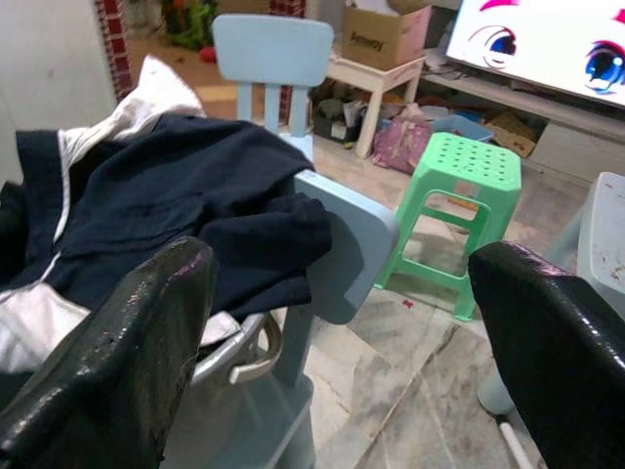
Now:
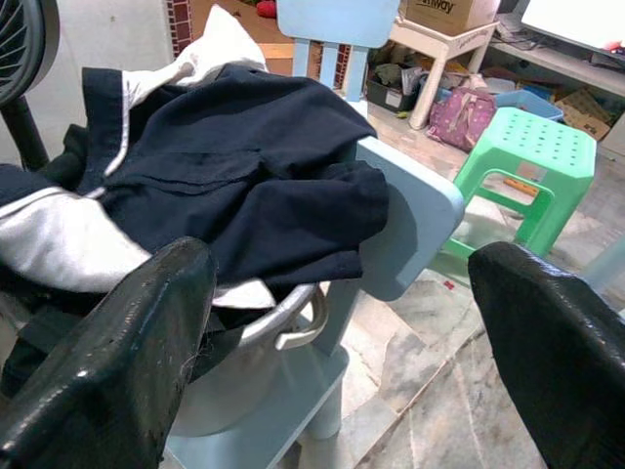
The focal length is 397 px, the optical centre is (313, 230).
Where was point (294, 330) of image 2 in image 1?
[248, 362]
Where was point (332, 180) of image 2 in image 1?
[274, 212]
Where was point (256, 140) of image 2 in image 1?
[198, 182]
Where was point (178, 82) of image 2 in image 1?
[116, 136]
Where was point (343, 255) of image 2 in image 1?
[291, 282]
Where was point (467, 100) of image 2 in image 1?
[406, 127]
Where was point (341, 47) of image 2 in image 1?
[283, 86]
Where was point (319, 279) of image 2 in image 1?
[270, 308]
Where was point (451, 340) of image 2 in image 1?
[415, 357]
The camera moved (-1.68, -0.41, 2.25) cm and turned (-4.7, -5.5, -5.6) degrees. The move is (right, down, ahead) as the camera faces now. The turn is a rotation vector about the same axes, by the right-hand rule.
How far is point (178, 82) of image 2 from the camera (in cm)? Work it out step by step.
Match in image 1: (116, 136)
Lens distortion: small
With the camera's turn undone = (116, 136) rotated by (4.7, 5.5, 5.6) degrees = (169, 89)
Parallax in x = 169 - 178 = -9 px, too small to triangulate
Depth by eye ≈ 43.0 cm
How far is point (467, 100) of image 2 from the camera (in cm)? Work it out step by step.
Match in image 1: (406, 127)
Lens distortion: small
With the camera's turn undone = (406, 127) rotated by (4.7, 5.5, 5.6) degrees = (462, 100)
Parallax in x = 462 - 467 = -5 px, too small to triangulate
Depth by eye ≈ 158.0 cm
